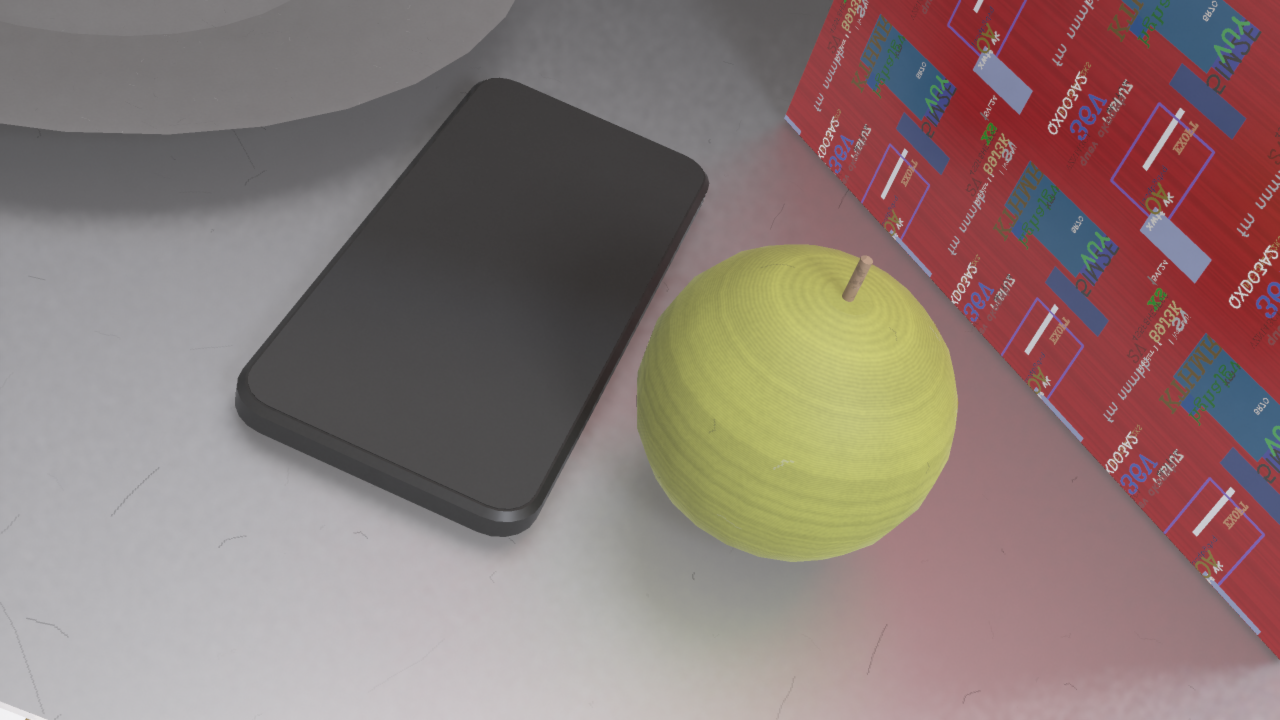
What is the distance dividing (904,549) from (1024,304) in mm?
82

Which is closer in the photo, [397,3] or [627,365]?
[627,365]

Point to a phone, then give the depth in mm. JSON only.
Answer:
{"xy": [479, 308], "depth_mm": 348}

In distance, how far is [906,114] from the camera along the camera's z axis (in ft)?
1.34

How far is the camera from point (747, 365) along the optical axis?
0.957 ft

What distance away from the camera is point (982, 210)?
0.39 meters

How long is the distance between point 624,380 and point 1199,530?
0.14 metres

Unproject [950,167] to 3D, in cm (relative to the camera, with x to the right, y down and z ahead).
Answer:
(8.1, -5.0, 39.9)

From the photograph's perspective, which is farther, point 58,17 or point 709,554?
point 58,17

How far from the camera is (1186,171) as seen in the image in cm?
34.1

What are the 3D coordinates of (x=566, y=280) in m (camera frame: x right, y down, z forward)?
(-0.017, -0.019, 0.362)

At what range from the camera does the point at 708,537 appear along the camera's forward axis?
0.33 metres

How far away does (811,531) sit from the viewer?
299 mm

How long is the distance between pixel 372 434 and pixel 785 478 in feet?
0.28

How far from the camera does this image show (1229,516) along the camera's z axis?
0.35 metres

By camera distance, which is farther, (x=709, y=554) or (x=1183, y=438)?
(x=1183, y=438)

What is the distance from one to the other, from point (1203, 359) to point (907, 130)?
103mm

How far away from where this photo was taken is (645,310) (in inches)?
14.56
